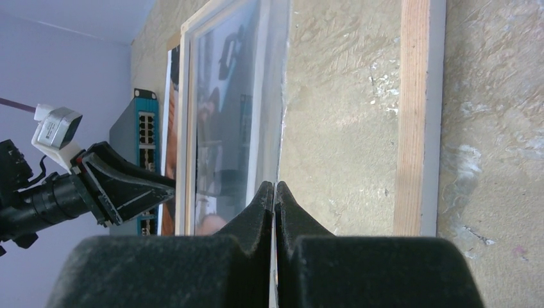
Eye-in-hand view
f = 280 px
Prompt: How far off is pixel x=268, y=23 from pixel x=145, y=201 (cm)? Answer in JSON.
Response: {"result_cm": 27.4}

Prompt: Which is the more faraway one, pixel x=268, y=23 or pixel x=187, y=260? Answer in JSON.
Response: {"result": "pixel x=268, y=23"}

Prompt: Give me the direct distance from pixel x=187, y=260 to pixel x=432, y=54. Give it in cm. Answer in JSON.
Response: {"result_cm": 17.5}

